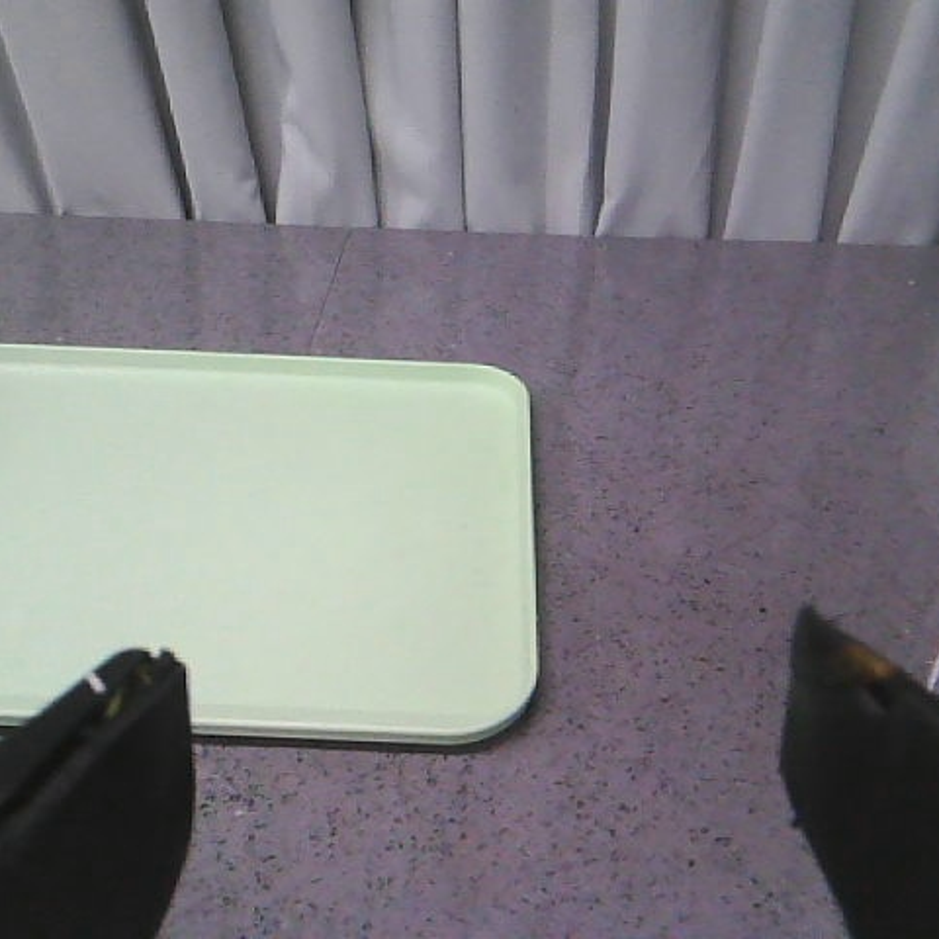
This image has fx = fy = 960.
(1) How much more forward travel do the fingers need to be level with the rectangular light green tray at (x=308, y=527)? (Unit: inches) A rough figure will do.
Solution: 12 inches more.
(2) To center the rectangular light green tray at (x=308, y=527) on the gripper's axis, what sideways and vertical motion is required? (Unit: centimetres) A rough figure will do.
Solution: Shift 8 centimetres left and 12 centimetres down.
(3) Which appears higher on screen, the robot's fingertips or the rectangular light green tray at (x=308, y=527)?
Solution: In the picture, the rectangular light green tray at (x=308, y=527) appears higher than the robot's fingertips.
